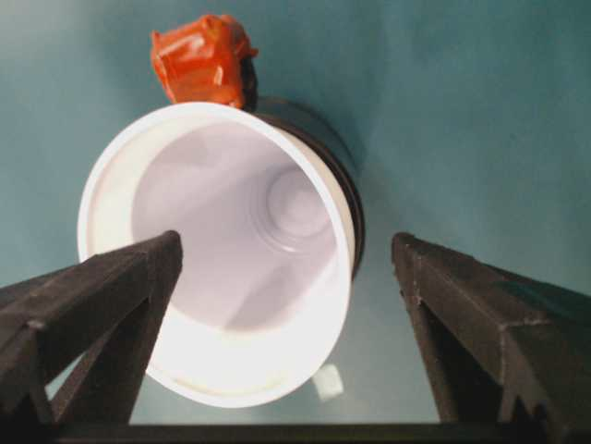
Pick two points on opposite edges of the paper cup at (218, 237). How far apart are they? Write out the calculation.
Real size: about 8.0 cm
Opposite edges: (145, 115), (305, 382)
Size in the image = sqrt((305 - 145)^2 + (382 - 115)^2) = 311 px
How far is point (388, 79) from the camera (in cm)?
21.8
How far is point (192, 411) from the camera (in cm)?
27.2
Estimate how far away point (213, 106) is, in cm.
14.3
